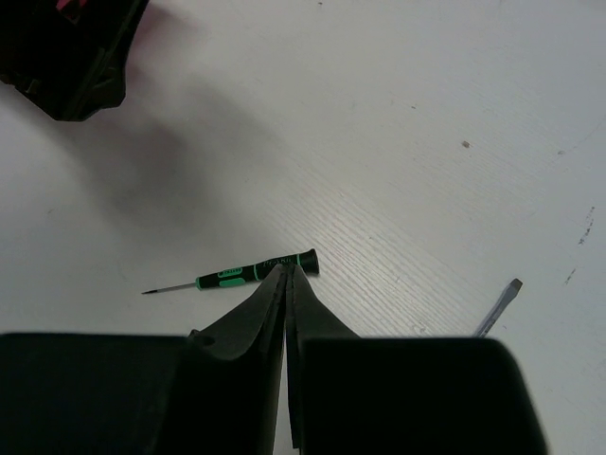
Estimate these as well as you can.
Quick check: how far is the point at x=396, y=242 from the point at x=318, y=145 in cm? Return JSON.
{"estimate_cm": 10.8}
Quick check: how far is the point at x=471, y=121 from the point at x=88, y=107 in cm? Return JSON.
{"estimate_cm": 29.2}
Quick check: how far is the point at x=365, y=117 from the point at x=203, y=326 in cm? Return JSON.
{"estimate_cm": 22.4}
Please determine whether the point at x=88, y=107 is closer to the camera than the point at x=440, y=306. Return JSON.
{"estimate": true}
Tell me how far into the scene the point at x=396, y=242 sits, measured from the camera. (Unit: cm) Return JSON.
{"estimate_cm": 29.2}
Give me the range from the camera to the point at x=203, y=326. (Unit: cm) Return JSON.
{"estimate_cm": 29.1}
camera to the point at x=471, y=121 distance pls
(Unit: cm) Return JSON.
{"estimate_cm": 31.4}
